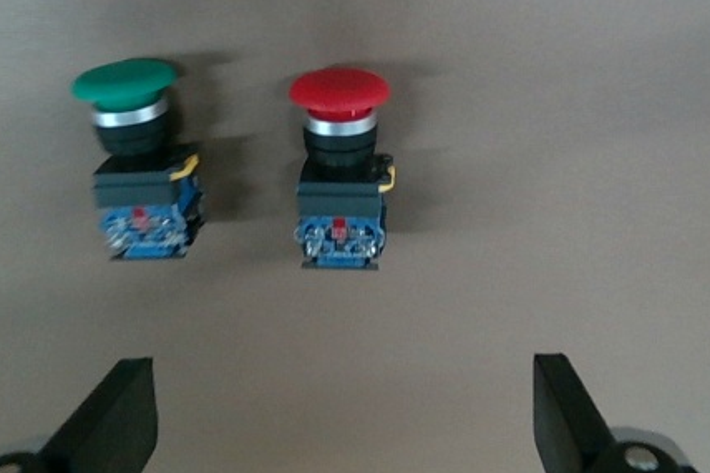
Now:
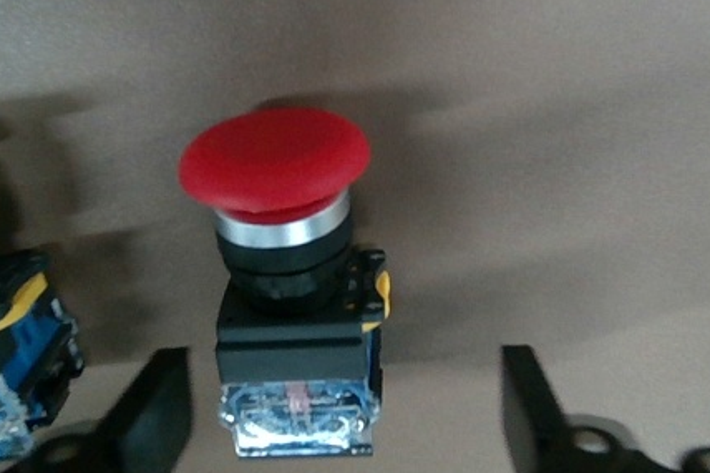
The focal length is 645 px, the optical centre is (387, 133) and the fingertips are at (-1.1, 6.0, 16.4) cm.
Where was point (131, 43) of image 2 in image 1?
[259, 26]
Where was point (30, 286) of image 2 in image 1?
[192, 159]
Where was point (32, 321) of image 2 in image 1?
[187, 182]
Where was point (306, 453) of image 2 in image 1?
[341, 265]
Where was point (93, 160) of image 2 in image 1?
[230, 92]
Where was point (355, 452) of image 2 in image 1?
[369, 266]
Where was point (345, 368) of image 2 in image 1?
[367, 211]
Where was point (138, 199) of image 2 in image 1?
[252, 118]
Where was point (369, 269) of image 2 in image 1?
[383, 163]
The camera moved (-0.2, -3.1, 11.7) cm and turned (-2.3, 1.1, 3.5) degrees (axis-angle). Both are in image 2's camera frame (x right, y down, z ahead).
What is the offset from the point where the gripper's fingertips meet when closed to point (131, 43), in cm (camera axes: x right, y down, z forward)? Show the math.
Match in image 1: (259, 26)
Lens distortion: small
With the camera's turn undone = (259, 26) rotated by (2.3, -1.1, -3.5) degrees = (238, 7)
Parallax in x = 238 − 131 = 107 px
Pixels from centre = 238 − 387 = -149 px
Depth = (focal length × move right − pixels from centre × move ahead) ÷ parallax = (645 × (-0.2) − (-149) × 11.7) ÷ 107 = (-129 − (-1743.3)) ÷ 107 = 1614.3 ÷ 107 = 15.1 cm
Right of the camera = (x − centre x) × depth ÷ focal length = (131 − 387) × 15.1 ÷ 645 = -6.0 cm
Down from the camera = (y − centre y) × depth ÷ focal length = (43 − 133) × 15.1 ÷ 645 = -2.1 cm
From the fingertips = (right, down, depth) − fingertips = (-6.0, -2.1, 15.1) − (-1.1, 6.0, 16.4) = (-4.9, -8.1, -1.3) cm
If I closed now, would that point be between the fingertips? no
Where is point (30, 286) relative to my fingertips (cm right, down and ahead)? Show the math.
Match in image 1: (192, 159)
Lens distortion: small
With the camera's turn undone = (192, 159) rotated by (2.3, -1.1, -3.5) degrees = (180, 145)
Parallax in x = 180 − 30 = 150 px
Pixels from centre = 180 − 387 = -207 px
Depth = (focal length × move right − pixels from centre × move ahead) ÷ parallax = (645 × (-0.2) − (-207) × 11.7) ÷ 150 = (-129 − (-2421.9)) ÷ 150 = 2292.9 ÷ 150 = 15.3 cm
Right of the camera = (x − centre x) × depth ÷ focal length = (30 − 387) × 15.3 ÷ 645 = -8.5 cm
Down from the camera = (y − centre y) × depth ÷ focal length = (286 − 133) × 15.3 ÷ 645 = 3.6 cm
From the fingertips = (right, down, depth) − fingertips = (-8.5, 3.6, 15.3) − (-1.1, 6.0, 16.4) = (-7.4, -2.4, -1.1) cm
If I closed now, would that point be between the fingertips? no
